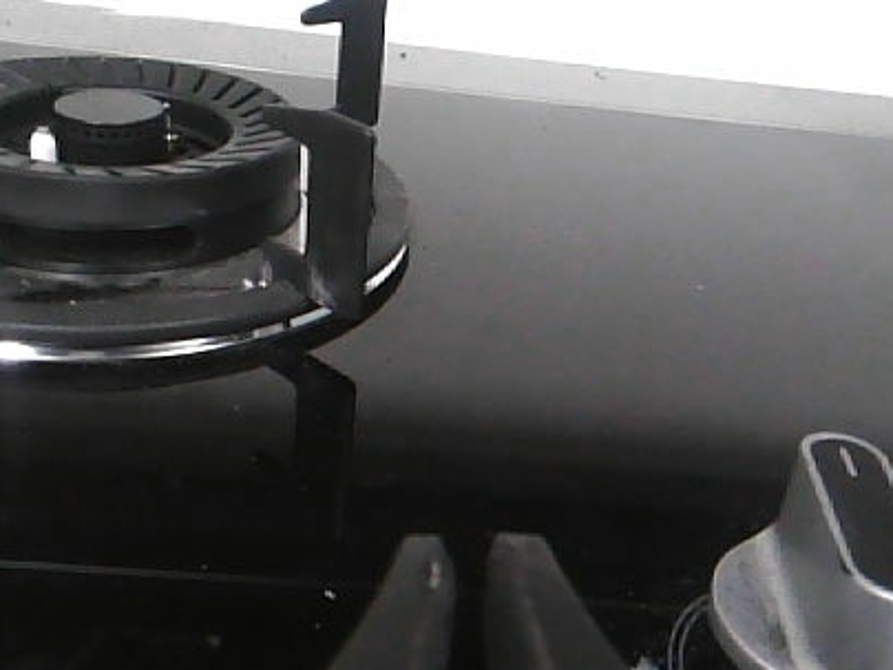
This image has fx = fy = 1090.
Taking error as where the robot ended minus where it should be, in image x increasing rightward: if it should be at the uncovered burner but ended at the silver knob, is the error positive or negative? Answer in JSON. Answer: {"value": "positive"}
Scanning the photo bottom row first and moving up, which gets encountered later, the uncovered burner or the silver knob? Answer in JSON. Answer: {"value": "the uncovered burner"}
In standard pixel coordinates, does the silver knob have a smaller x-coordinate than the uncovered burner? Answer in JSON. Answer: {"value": "no"}
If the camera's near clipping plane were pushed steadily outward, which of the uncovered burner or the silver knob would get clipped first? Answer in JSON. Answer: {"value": "the silver knob"}
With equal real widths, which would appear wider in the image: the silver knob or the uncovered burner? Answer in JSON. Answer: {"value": "the silver knob"}
